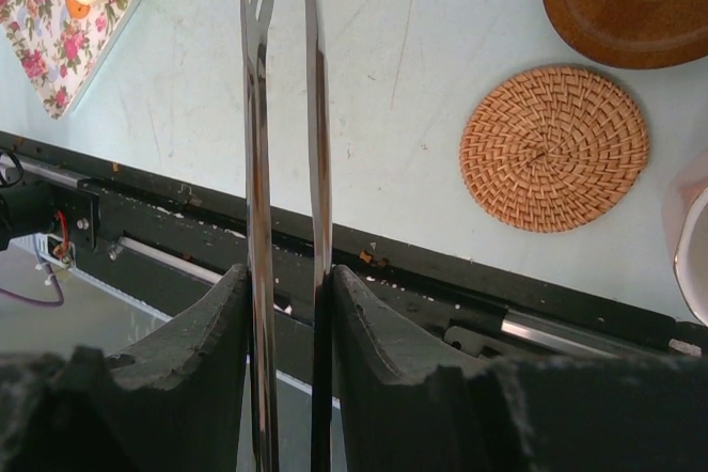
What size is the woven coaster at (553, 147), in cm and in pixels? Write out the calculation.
True size ≈ 9.7 cm
Edge pixels: (494, 89), (612, 207)
Apparent size = √((612 − 494)² + (207 − 89)²) = 167 px
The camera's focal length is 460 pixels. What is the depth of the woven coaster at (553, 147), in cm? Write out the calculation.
Distance = focal length × true size ÷ apparent size = 460 × 9.7 ÷ 167 = 26.7 cm
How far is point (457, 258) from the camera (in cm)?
32.4
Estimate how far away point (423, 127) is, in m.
0.317
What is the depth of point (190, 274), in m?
0.474
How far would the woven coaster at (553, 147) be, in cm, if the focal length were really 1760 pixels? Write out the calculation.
Distance = focal length × true size ÷ apparent size = 1760 × 9.7 ÷ 167 = 102.2 cm
